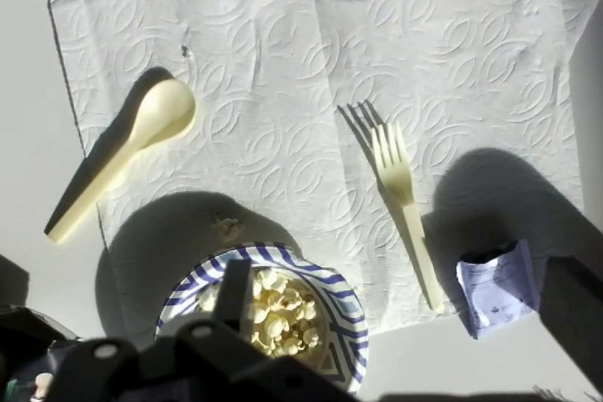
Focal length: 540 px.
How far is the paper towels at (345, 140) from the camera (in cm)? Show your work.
Actual size: about 33.3 cm
Opposite edges: (125, 181), (570, 100)
Size in pixels = sqrt((570 - 125)^2 + (181 - 100)^2) = 452 px
Distance from the camera = focal length * actual size / size in pixels = 540 * 33.3 / 452 = 39.8 cm
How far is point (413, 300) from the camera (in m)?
0.414
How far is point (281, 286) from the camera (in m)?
0.388
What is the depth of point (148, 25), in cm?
37.6
